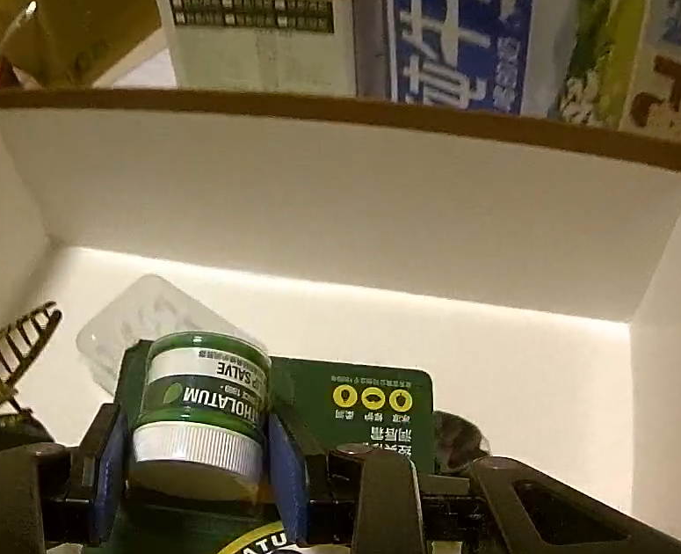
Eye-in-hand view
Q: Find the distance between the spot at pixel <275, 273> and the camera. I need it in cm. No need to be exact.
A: About 35 cm
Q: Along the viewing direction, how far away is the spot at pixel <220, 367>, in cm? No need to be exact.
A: About 13 cm
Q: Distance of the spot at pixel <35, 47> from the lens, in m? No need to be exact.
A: About 0.97 m
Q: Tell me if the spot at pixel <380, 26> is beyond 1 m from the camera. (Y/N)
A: N
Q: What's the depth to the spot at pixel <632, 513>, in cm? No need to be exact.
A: About 26 cm
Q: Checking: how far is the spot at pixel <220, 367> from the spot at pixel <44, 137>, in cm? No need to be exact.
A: About 23 cm
